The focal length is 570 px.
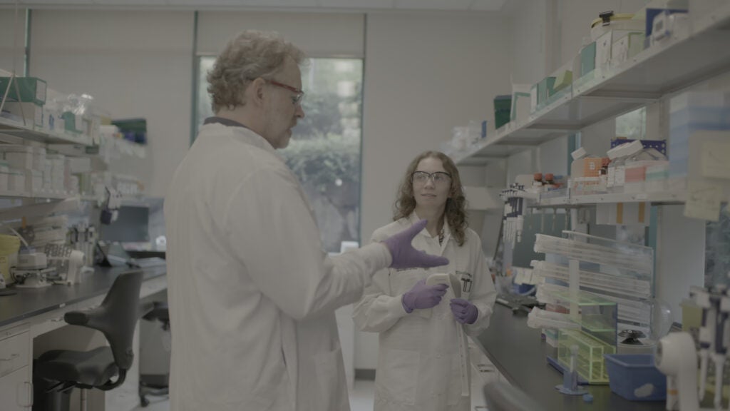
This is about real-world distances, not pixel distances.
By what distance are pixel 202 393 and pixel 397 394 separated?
3.26ft

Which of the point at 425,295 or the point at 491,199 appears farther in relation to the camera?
the point at 491,199

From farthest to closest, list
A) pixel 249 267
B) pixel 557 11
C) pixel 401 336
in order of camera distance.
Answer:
pixel 557 11 → pixel 401 336 → pixel 249 267

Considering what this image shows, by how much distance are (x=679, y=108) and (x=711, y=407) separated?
665 millimetres

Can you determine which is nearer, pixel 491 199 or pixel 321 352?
pixel 321 352

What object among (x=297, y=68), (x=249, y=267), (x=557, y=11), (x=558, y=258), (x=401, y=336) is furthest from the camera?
(x=557, y=11)

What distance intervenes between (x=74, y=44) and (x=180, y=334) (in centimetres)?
501

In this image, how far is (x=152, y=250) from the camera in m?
5.37

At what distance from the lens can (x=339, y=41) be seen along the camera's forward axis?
543 cm

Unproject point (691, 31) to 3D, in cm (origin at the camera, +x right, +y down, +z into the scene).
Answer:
(71, -38, 124)

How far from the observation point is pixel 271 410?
4.50ft

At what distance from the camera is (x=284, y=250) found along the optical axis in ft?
4.16

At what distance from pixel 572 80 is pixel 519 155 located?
6.57 feet

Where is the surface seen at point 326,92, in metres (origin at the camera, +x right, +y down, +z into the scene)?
(-0.37, -1.10, 5.58)

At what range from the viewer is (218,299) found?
53.5 inches

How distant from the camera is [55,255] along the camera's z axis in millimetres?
3631

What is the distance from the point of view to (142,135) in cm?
530

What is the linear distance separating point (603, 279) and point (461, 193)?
2.30 feet

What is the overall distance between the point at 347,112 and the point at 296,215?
4411mm

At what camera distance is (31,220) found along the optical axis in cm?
382

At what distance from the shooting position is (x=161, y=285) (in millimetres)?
4449

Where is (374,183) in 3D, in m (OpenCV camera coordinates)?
(0.09, -0.21, 5.34)

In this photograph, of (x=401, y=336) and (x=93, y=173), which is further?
(x=93, y=173)
